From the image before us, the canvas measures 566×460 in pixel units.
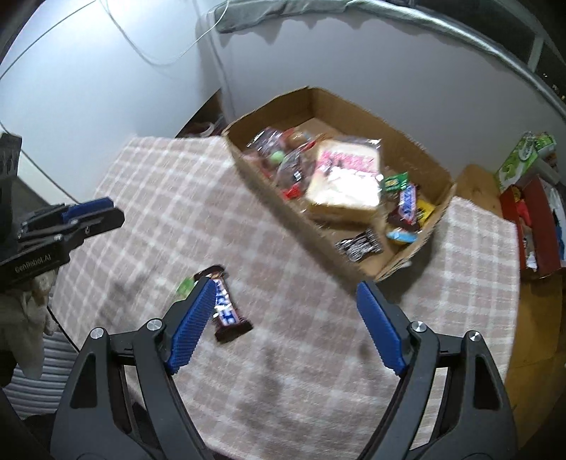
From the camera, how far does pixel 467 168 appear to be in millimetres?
571

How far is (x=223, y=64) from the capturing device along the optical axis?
0.588 m

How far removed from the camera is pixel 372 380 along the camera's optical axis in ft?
0.547

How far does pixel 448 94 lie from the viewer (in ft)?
1.334

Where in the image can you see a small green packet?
[186, 286]

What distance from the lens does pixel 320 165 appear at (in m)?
0.241

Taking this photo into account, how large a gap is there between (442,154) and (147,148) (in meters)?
0.880

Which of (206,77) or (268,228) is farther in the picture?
(206,77)

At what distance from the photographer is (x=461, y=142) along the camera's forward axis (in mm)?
513

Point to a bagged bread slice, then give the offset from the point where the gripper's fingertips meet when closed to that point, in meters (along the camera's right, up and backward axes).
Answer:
(347, 180), offset (0.068, 0.084, -0.098)

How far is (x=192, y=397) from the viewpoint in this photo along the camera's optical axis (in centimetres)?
17.1

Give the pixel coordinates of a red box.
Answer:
(538, 226)

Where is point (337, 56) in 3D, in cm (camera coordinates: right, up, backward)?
(15.0, 46.8, -46.4)

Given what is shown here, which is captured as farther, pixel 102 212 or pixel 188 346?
pixel 102 212

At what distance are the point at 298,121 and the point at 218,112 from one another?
60.6 cm

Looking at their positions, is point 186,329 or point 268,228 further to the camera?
point 268,228

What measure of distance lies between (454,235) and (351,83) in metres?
0.529

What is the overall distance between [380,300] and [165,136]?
2.174 feet

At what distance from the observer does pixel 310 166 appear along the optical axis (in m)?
0.243

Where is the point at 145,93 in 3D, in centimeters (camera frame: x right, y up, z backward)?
(-35.9, 33.9, -40.5)

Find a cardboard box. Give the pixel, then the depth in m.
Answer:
(417, 148), 0.218 m

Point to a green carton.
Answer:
[520,159]
